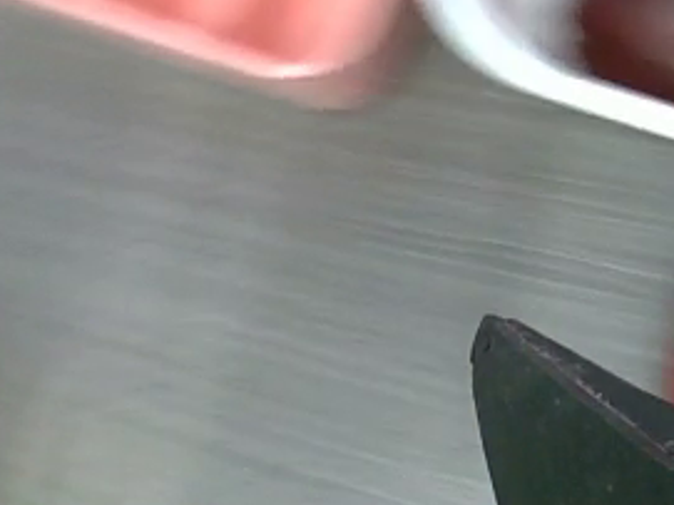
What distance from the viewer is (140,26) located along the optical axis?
0.409m

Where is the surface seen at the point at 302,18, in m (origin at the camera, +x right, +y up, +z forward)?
(-0.018, 0.115, 0.476)

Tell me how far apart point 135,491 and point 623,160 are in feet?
0.881

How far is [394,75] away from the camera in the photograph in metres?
0.466

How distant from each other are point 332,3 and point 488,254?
0.469ft

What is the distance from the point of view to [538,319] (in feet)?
1.423

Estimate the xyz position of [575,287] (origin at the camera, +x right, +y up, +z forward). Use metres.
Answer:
(0.100, -0.014, 0.432)

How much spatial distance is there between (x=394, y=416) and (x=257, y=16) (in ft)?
0.629

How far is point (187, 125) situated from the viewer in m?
0.487

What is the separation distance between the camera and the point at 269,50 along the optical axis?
1.541 feet

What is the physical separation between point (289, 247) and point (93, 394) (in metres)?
0.123

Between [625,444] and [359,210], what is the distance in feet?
1.189

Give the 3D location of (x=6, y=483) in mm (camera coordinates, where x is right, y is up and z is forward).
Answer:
(-167, -117, 479)

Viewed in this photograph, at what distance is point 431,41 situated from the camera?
46.4 centimetres

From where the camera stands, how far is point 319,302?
457 mm

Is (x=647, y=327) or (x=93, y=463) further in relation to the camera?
(x=93, y=463)

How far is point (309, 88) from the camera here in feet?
1.391

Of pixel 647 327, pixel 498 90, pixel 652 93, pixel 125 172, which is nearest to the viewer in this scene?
pixel 652 93

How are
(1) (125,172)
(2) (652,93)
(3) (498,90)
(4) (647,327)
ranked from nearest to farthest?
(2) (652,93), (4) (647,327), (3) (498,90), (1) (125,172)

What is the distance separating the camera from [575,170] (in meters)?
0.440

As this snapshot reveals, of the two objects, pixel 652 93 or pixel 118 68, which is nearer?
pixel 652 93

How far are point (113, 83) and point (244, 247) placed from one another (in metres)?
0.118
